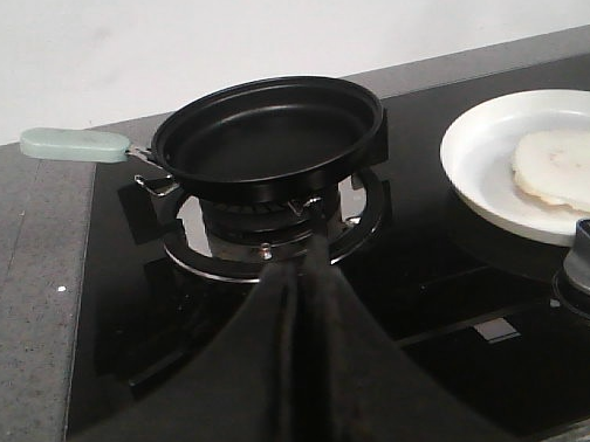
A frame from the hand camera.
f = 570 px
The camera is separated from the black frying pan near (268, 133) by 45 centimeters.
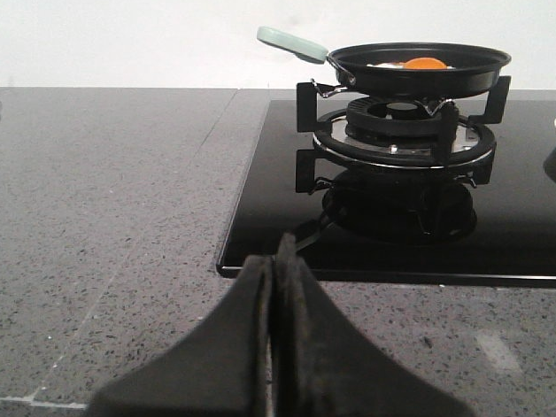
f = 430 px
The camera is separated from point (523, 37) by 65 centimeters.
